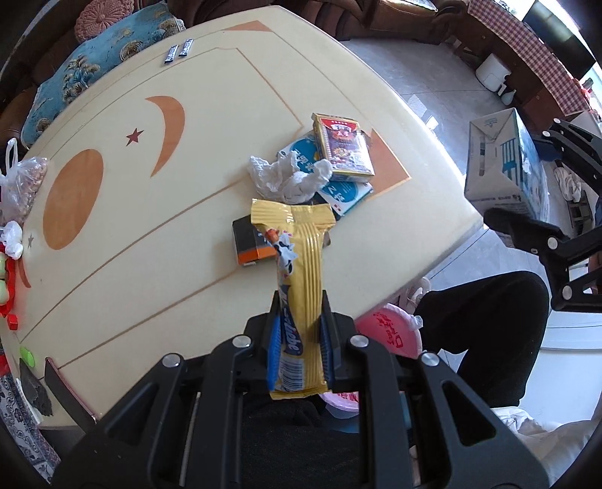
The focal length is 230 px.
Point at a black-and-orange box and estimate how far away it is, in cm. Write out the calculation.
Pixel: (252, 245)
Opposite edges: (244, 216), (257, 261)
Apparent span = √((257 − 244)² + (261 − 216)²) = 47 px
Real span ≈ 5.1 cm
Depth = focal length × real span / apparent span = 230 × 5.1 / 47 = 25.0 cm
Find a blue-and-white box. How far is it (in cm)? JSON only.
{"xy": [342, 192], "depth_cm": 26.2}
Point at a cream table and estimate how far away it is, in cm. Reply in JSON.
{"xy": [187, 169], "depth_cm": 27.7}
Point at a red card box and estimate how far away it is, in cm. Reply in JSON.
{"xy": [344, 149], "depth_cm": 25.1}
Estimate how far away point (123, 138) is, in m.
0.282
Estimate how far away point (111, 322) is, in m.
0.224
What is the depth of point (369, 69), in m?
0.351
